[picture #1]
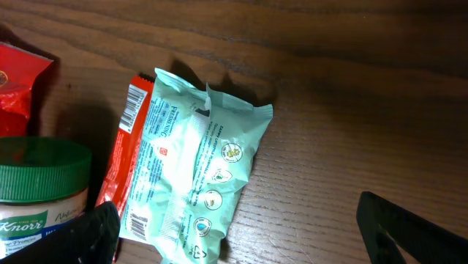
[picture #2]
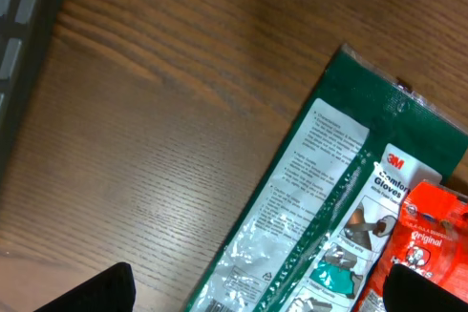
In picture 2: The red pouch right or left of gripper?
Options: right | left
right

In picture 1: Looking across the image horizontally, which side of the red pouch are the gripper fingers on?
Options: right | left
right

